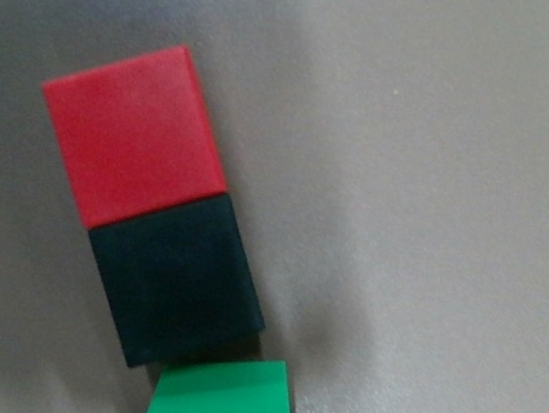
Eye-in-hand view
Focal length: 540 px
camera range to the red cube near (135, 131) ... 12.3 centimetres.
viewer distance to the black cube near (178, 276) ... 12.4 centimetres.
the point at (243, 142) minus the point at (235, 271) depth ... 3.8 centimetres.
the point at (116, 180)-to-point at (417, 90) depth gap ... 4.6 centimetres.
